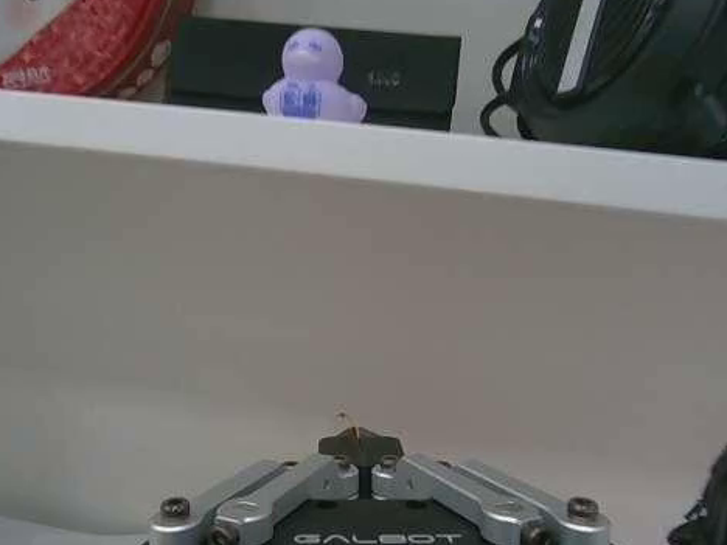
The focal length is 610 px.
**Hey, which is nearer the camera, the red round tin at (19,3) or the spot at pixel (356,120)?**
The spot at pixel (356,120)

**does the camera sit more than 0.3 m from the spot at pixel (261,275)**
Yes

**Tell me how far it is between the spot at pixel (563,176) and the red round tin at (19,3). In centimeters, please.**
About 35.5 cm

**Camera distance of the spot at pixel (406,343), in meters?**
About 0.461 m

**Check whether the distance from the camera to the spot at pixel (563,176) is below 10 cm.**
No

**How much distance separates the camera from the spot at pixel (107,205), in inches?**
About 18.4 in

